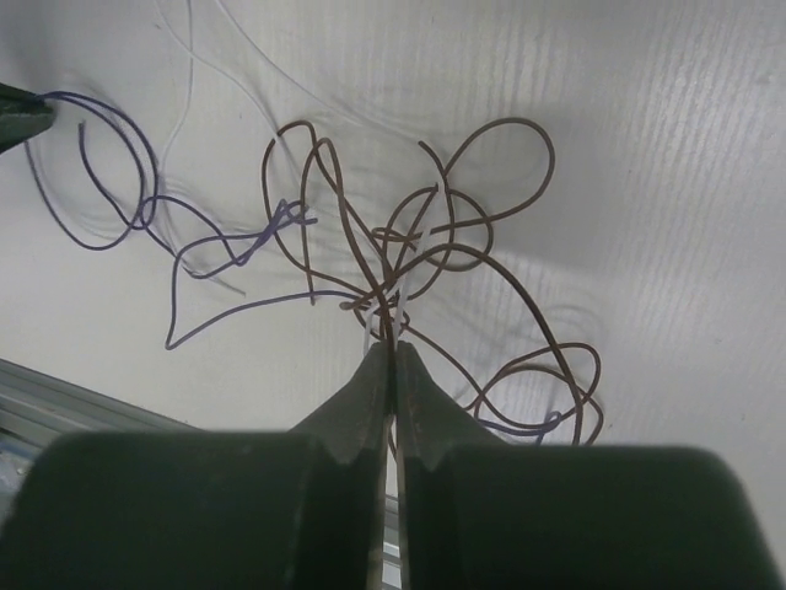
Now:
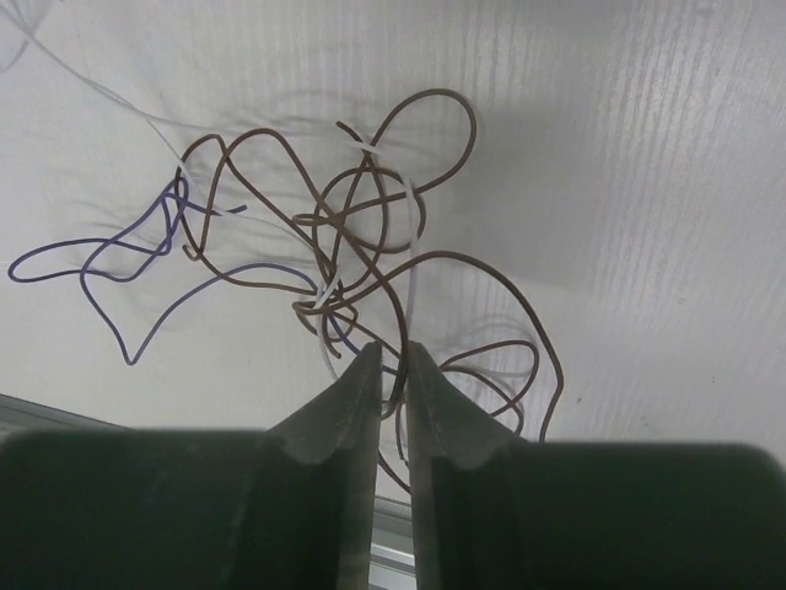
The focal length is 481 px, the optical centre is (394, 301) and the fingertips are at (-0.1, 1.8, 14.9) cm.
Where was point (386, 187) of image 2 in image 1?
[456, 212]
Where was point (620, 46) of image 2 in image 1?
[679, 106]
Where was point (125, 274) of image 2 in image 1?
[203, 272]
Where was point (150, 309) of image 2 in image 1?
[215, 304]
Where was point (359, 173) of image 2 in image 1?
[433, 193]
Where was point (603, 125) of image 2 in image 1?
[656, 176]
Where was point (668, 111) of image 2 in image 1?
[719, 168]
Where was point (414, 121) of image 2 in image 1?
[492, 147]
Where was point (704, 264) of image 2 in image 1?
[742, 310]
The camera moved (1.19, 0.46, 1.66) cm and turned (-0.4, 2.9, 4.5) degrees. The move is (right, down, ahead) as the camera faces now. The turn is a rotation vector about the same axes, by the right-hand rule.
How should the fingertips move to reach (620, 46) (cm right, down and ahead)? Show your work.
Match in image 1: (679, 106)
Lens distortion: small
With the camera's turn undone = (679, 106) rotated by (0.4, -2.9, -4.5) degrees = (632, 87)
Parallax in y = 87 − 46 = 41 px
Pixels from centre = 87 − 301 = -214 px
Depth = (focal length × move down − pixels from centre × move ahead) ÷ parallax = (481 × 0.46 − (-214) × 1.66) ÷ 41 = (221.26 − (-355.24)) ÷ 41 = 576.5 ÷ 41 = 14.1 cm
Right of the camera = (x − centre x) × depth ÷ focal length = (620 − 394) × 14.1 ÷ 481 = 6.6 cm
Down from the camera = (y − centre y) × depth ÷ focal length = (46 − 301) × 14.1 ÷ 481 = -7.5 cm
Offset = (right, down, depth) − fingertips = (6.6, -7.5, 14.1) − (-0.1, 1.8, 14.9) = (6.7, -9.3, -0.8) cm
Between the fingers? no
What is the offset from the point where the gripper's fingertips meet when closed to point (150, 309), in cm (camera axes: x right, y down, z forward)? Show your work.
Match in image 1: (215, 304)
Lens distortion: small
With the camera's turn undone = (215, 304) rotated by (0.4, -2.9, -4.5) degrees = (187, 316)
Parallax in x = 187 − 150 = 37 px
Pixels from centre = 187 − 394 = -207 px
Depth = (focal length × move right − pixels from centre × move ahead) ÷ parallax = (481 × 1.19 − (-207) × 1.66) ÷ 37 = (572.39 − (-343.62)) ÷ 37 = 916.01 ÷ 37 = 24.8 cm
Right of the camera = (x − centre x) × depth ÷ focal length = (150 − 394) × 24.8 ÷ 481 = -12.6 cm
Down from the camera = (y − centre y) × depth ÷ focal length = (309 − 301) × 24.8 ÷ 481 = 0.4 cm
Offset = (right, down, depth) − fingertips = (-12.6, 0.4, 24.8) − (-0.1, 1.8, 14.9) = (-12.5, -1.4, 9.9) cm
Between the fingers? no
